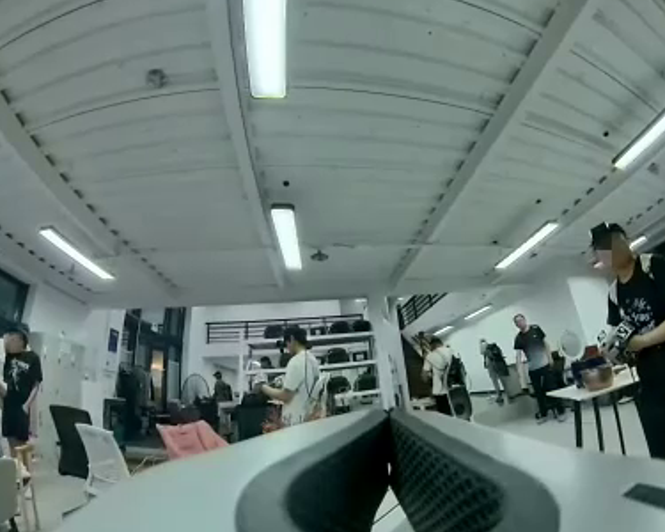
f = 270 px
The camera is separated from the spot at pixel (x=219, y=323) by 5.04 metres.
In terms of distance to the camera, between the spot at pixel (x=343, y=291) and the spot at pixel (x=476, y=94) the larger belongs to the spot at pixel (x=343, y=291).
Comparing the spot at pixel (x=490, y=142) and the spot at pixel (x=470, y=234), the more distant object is the spot at pixel (x=470, y=234).
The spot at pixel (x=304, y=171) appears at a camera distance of 2.34 metres.
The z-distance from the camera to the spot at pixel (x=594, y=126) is 1.65 metres.
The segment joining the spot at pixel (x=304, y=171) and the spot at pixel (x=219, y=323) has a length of 3.84 metres.
